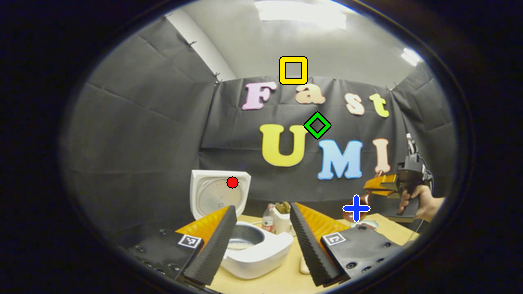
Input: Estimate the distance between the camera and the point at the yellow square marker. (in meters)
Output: 2.45
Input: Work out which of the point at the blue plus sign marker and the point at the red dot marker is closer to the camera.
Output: point at the blue plus sign marker
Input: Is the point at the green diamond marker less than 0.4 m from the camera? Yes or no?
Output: No.
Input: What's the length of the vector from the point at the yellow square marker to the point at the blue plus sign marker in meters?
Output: 3.16
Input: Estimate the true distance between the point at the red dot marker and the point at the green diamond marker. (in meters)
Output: 0.78
